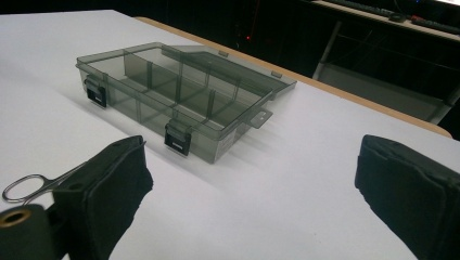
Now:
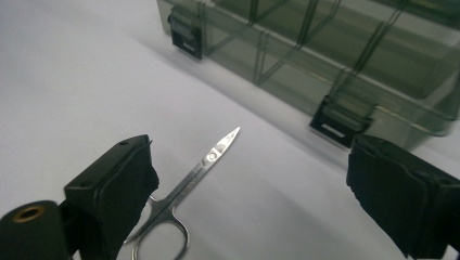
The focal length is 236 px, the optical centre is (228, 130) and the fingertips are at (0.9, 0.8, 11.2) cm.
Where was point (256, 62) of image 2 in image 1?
[136, 107]
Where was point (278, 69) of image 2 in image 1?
[157, 115]
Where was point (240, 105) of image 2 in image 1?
[125, 134]
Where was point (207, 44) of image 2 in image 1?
[111, 99]
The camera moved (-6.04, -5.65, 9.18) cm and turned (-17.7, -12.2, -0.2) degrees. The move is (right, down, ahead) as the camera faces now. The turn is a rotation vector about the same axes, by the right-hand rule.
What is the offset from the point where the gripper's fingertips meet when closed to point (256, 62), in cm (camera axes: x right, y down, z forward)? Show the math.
In image 1: (136, 107)
Lens distortion: small
Without the rotation = (136, 107) rotated by (17.7, 12.2, 0.2) degrees = (186, 32)
Parallax in x = 186 - 256 = -70 px
Pixels from centre = 186 - 228 = -42 px
Depth = (focal length × move right - pixels from centre × move ahead) / parallax = (236 × (-6.04) - (-42) × 9.18) / (-70) = (-1425.44 - (-385.56)) / (-70) = -1039.88 / (-70) = 14.9 cm
Right of the camera = (x - centre x) × depth / focal length = (256 - 228) × 14.9 / 236 = 1.8 cm
Down from the camera = (y - centre y) × depth / focal length = (62 - 130) × 14.9 / 236 = -4.3 cm
Offset = (right, down, depth) - fingertips = (1.8, -4.3, 14.9) - (0.9, 0.8, 11.2) = (0.9, -5.1, 3.7) cm
If I closed now, would that point be between the fingertips? no
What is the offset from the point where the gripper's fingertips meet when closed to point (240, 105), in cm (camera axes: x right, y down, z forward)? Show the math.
In image 1: (125, 134)
Lens distortion: small
Without the rotation = (125, 134) rotated by (17.7, 12.2, 0.2) degrees = (178, 61)
Parallax in x = 178 - 240 = -62 px
Pixels from centre = 178 - 228 = -50 px
Depth = (focal length × move right - pixels from centre × move ahead) / parallax = (236 × (-6.04) - (-50) × 9.18) / (-62) = (-1425.44 - (-459)) / (-62) = -966.44 / (-62) = 15.6 cm
Right of the camera = (x - centre x) × depth / focal length = (240 - 228) × 15.6 / 236 = 0.8 cm
Down from the camera = (y - centre y) × depth / focal length = (105 - 130) × 15.6 / 236 = -1.7 cm
Offset = (right, down, depth) - fingertips = (0.8, -1.7, 15.6) - (0.9, 0.8, 11.2) = (-0.1, -2.5, 4.4) cm
If I closed now, would that point be between the fingertips? no
